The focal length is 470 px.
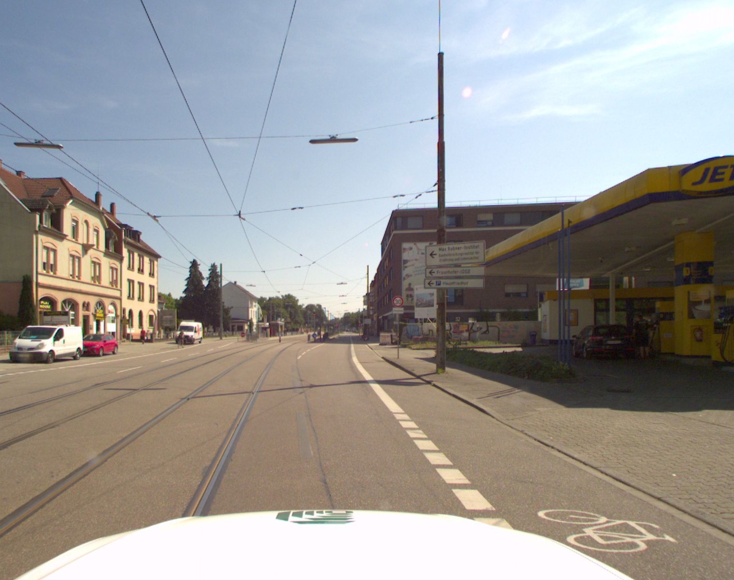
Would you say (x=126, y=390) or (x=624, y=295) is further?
(x=624, y=295)

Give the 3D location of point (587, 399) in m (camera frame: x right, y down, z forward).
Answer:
(4.56, 2.32, 10.51)

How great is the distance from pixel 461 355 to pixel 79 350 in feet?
69.2

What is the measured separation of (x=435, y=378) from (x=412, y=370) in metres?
2.47

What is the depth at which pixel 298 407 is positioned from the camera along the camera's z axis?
8.99m

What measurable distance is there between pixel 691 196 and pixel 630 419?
7669mm

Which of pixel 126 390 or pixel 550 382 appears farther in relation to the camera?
pixel 550 382

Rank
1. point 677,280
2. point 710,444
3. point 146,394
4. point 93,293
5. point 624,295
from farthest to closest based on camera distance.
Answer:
point 93,293
point 624,295
point 677,280
point 146,394
point 710,444

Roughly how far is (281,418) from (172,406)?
2.64 meters

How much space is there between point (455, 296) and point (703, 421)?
186 ft

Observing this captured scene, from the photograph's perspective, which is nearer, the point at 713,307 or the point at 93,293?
the point at 713,307

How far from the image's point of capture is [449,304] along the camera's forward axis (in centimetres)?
6426

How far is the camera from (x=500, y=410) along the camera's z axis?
9.40 metres

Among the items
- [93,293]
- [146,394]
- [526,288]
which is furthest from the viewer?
[526,288]

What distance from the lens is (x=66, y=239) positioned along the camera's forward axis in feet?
125

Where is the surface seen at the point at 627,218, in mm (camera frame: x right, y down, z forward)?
(8059, -2136, 16400)

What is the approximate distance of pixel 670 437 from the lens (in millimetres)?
7099

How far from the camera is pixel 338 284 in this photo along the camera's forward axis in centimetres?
7430

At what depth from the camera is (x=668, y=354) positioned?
2000 centimetres

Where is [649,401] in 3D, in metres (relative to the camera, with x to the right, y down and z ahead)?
(5.60, 2.27, 10.19)

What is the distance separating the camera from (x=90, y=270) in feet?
138

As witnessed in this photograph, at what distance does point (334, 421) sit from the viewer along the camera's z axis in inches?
302

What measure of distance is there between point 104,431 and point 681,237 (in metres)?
20.2
